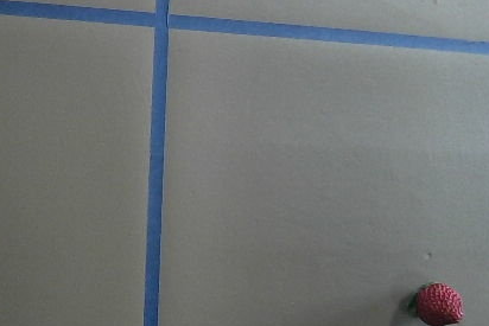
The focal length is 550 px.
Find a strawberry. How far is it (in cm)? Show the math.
Location: (437, 304)
Edges: (423, 321), (455, 289)
Span in the image = √((455 − 423)² + (321 − 289)²) = 45 px
Real span ≈ 3.2 cm
Distance = focal length × real span ÷ span in the image = 550 × 3.2 ÷ 45 = 39.1 cm
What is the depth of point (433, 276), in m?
0.411
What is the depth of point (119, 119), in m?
0.378
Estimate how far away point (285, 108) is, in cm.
39.6
